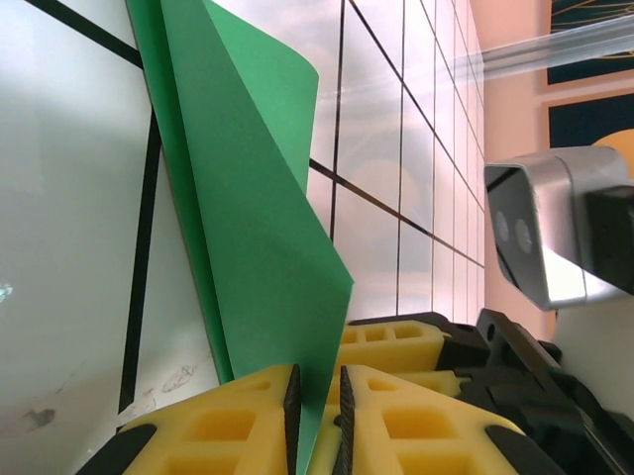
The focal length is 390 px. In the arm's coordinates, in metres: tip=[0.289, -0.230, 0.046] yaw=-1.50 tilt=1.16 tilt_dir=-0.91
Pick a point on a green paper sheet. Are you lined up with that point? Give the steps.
Green paper sheet: at (298, 297)
Spot straight below the gripper: (202, 364)
Error right in the image ≈ -0.013 m, ignoring height (the point only appears right of the landing spot because of the viewpoint)
Error up in the image ≈ 0.021 m
Image right, in the arm's axes = (cos(yaw), sin(yaw)) = (cos(-1.50), sin(-1.50)) = (0.071, -0.997)
Image up, in the arm's axes = (-sin(yaw), cos(yaw)) = (0.997, 0.071)
Move = error right × image right + error up × image up = -0.013 × (0.071, -0.997) + 0.021 × (0.997, 0.071) = (0.020, 0.014) m
Goal = tip + move = (0.289, -0.230) + (0.020, 0.014) = (0.309, -0.216) m
Length of the move = √(0.020² + 0.014²) = 0.024 m
Lined up (within 0.02 m)? 0.024 ≥ 0.02, so no
